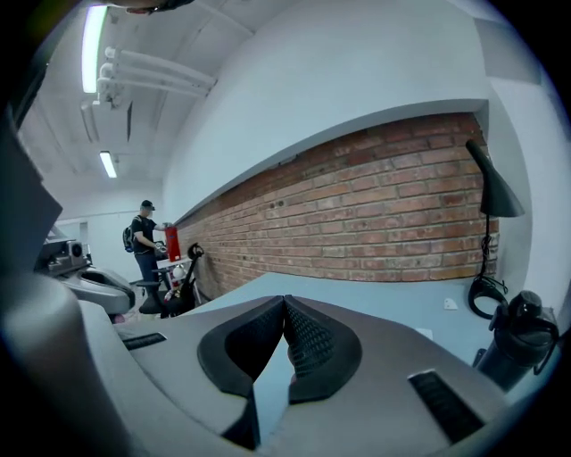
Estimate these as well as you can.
- Range to pixel (197, 118)? Roughly is fine.
- Approximately 1.22 metres.
- Which is closer: pixel (219, 156), pixel (300, 243)?
- Pixel (300, 243), it seems.
- What's the depth to pixel (257, 293)? Roughly is fine.
- Maybe 0.63 metres.
- Of the two, pixel (344, 312) and pixel (165, 205), which one is farther back?
- That would be pixel (165, 205).
- Work out how far pixel (262, 182) is from pixel (344, 312). Roughly is fine.
- They're about 0.87 metres apart.
